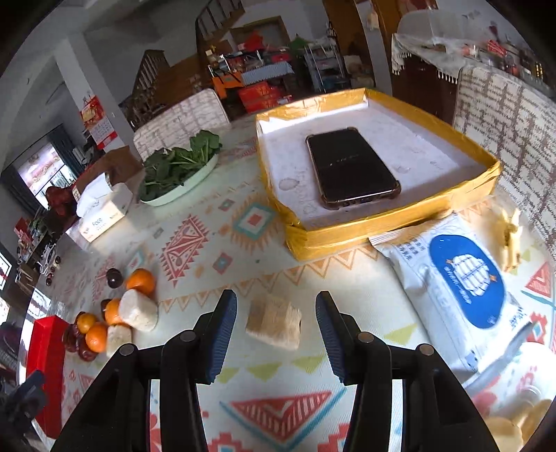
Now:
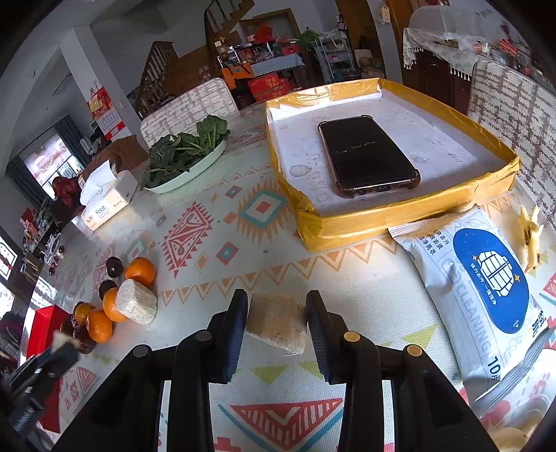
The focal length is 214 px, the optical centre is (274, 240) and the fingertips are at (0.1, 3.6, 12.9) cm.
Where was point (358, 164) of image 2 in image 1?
[342, 177]
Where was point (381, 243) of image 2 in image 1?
[363, 251]
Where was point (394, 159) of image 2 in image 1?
[376, 171]
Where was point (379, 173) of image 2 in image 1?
[362, 185]
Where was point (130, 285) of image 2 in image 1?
[132, 295]
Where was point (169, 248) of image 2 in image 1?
[167, 259]
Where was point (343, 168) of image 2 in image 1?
[328, 181]
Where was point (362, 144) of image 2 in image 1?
[346, 157]
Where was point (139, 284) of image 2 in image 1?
[140, 294]
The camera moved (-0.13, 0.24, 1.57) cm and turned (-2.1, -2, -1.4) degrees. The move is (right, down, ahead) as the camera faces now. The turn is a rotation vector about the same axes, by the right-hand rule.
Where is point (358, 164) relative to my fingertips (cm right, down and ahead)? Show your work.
In image 1: (342, 177)
Lens distortion: too large to triangulate
Estimated depth: about 17.9 cm
Right of the camera: about 7.8 cm
Down from the camera: about -7.0 cm
From the fingertips = (right, down, depth) - fingertips = (7.8, -7.0, 17.9) - (0.1, 3.6, 12.9) = (7.7, -10.6, 5.0) cm
Between the fingers? no
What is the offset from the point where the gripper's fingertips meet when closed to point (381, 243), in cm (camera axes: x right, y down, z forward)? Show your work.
In image 1: (363, 251)
Lens distortion: small
Without the rotation = (363, 251) rotated by (2.1, 2, 1.4) degrees = (372, 246)
Parallax in x = 372 - 381 = -9 px, too small to triangulate
Estimated depth: about 13.9 cm
Right of the camera: about 7.6 cm
Down from the camera: about 0.3 cm
From the fingertips = (right, down, depth) - fingertips = (7.6, 0.3, 13.9) - (0.1, 3.6, 12.9) = (7.5, -3.3, 1.0) cm
Between the fingers? no
